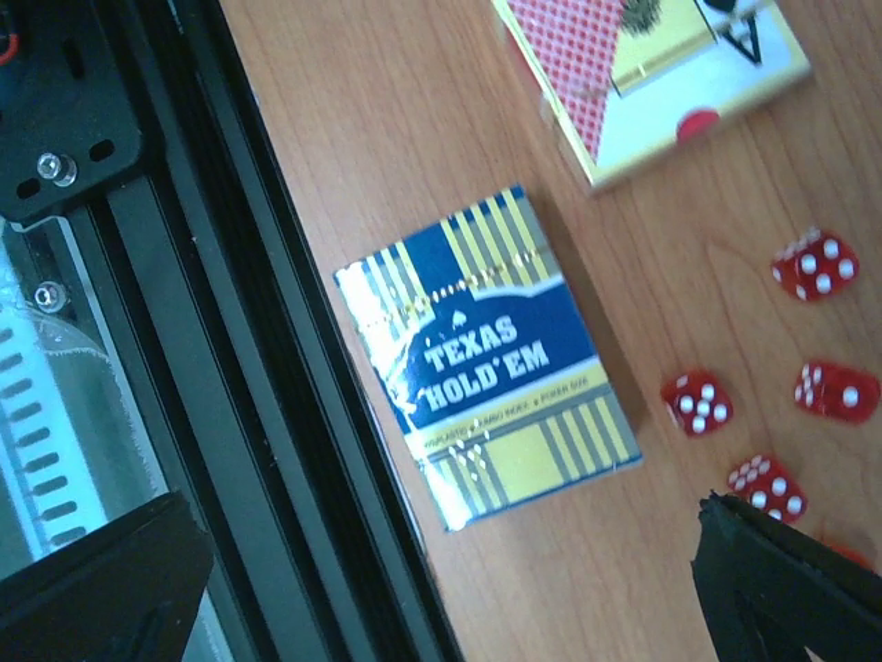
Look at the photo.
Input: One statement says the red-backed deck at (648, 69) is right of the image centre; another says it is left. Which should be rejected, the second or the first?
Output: The second
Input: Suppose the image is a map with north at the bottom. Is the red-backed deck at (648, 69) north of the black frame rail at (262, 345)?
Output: No
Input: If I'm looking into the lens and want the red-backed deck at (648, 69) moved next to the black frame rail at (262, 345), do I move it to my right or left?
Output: Right
